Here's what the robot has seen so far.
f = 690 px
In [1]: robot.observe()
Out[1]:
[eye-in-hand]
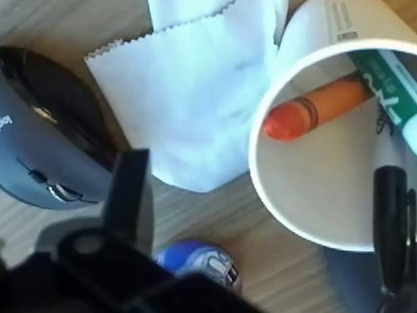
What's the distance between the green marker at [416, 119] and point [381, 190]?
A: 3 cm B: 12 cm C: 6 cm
A
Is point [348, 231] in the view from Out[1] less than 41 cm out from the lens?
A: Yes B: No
A
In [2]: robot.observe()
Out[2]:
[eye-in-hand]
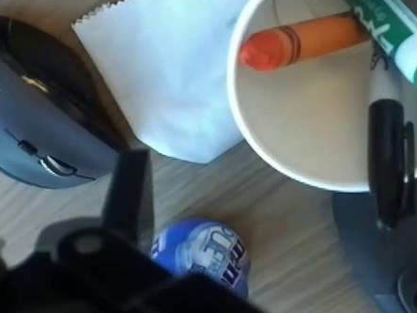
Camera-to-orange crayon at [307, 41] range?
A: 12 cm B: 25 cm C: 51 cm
B
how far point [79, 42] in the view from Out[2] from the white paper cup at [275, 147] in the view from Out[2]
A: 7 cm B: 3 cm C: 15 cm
C
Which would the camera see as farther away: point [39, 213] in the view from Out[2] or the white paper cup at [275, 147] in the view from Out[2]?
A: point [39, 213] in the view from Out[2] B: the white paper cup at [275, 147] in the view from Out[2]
A
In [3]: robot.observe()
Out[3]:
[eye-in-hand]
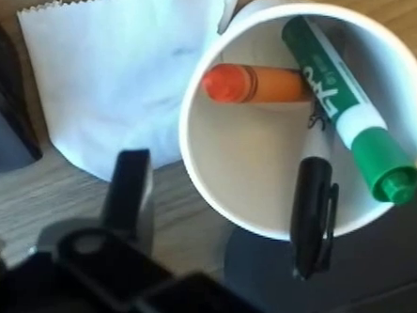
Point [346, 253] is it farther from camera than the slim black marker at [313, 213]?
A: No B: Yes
B
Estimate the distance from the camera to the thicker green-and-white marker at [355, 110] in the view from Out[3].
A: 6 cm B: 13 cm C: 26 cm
C
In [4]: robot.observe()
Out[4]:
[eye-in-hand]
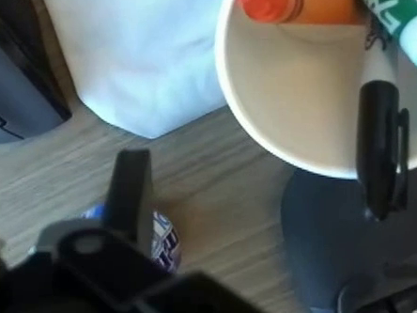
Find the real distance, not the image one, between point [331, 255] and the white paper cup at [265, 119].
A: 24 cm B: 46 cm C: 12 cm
C
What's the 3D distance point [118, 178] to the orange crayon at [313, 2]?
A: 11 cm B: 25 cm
A
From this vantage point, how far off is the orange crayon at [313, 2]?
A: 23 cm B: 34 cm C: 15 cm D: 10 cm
A
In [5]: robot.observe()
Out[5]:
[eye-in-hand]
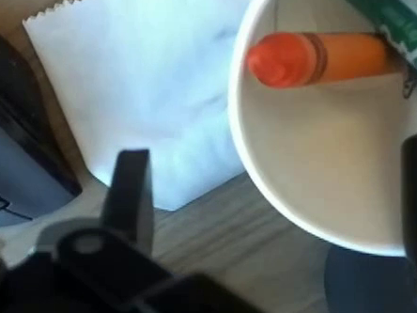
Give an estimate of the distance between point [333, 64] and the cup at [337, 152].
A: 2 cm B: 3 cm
B
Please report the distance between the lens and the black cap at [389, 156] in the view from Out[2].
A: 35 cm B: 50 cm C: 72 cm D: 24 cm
D
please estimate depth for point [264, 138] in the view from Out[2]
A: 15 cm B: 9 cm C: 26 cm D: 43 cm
C
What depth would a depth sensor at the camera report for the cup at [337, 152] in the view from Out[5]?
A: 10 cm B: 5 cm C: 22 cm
C
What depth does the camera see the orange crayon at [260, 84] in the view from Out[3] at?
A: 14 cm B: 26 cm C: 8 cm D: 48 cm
B
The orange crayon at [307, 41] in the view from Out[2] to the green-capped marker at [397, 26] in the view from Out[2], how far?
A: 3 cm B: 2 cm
A
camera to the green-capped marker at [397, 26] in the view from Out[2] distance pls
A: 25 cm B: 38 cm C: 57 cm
A
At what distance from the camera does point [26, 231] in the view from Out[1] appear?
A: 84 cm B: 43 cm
B
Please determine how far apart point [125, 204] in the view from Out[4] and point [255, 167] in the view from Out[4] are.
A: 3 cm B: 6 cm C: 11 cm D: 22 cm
D
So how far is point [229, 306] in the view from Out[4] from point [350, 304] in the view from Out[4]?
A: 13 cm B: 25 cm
B
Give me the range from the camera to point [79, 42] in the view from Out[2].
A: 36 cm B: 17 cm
A
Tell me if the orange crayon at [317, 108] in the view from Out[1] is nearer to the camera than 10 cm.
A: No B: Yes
A
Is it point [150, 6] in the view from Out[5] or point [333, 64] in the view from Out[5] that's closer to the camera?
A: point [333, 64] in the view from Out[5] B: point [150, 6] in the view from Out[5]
A
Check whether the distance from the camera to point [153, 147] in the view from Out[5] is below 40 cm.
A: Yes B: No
A
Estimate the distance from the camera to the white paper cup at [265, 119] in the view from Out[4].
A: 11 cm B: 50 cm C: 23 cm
C
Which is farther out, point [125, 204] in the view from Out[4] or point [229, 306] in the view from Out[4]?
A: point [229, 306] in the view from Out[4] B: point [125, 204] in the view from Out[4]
B
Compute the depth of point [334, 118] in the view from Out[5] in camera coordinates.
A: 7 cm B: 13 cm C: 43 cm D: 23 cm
D
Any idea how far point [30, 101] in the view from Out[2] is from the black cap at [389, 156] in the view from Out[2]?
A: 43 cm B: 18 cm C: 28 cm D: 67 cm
B
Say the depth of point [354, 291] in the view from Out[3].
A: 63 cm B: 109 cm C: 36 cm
C
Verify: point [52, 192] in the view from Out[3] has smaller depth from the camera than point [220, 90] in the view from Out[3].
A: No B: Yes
A
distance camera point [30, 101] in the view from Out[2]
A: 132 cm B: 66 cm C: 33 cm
C
